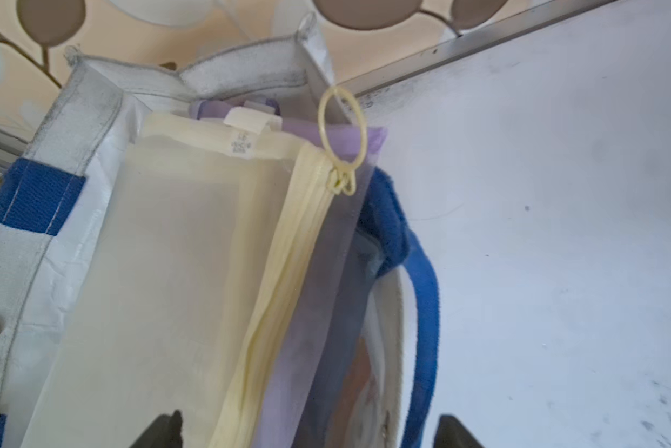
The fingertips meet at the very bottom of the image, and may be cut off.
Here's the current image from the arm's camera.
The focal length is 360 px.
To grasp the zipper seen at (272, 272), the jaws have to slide left.
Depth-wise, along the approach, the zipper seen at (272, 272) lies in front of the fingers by 6 cm.
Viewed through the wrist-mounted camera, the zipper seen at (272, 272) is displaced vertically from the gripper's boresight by 1 cm up.
